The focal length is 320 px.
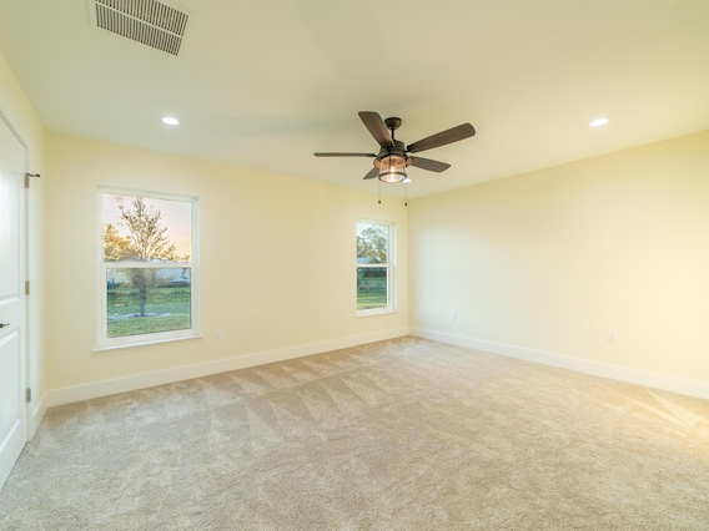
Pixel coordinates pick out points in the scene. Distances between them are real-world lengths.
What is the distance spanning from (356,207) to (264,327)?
231 cm

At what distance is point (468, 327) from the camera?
4883 mm

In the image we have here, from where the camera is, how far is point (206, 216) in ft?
12.0

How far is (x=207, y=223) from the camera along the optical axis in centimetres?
368

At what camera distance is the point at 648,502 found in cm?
170

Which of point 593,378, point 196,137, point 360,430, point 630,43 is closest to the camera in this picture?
point 630,43

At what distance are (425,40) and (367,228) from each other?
3746 mm

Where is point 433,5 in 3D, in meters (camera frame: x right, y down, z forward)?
(0.38, -1.25, 1.53)

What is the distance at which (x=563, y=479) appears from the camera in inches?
74.1

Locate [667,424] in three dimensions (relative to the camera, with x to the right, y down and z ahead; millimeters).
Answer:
(2449, 1249, 2537)

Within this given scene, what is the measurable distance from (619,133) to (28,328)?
17.1 feet

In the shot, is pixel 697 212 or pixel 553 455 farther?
pixel 697 212

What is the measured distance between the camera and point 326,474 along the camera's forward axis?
1.91 m

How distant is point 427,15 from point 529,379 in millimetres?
3507

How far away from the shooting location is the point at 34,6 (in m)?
1.51

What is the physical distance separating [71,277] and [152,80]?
205 centimetres

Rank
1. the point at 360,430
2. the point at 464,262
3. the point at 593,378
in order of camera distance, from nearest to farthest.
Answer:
the point at 360,430 < the point at 593,378 < the point at 464,262

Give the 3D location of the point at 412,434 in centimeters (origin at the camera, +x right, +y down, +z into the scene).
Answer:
(43, 126, 237)

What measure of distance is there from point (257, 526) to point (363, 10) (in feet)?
8.37

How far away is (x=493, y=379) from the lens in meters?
3.50

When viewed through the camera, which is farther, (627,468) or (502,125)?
(502,125)

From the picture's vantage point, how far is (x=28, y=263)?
2264 millimetres

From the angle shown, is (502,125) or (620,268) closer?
(502,125)
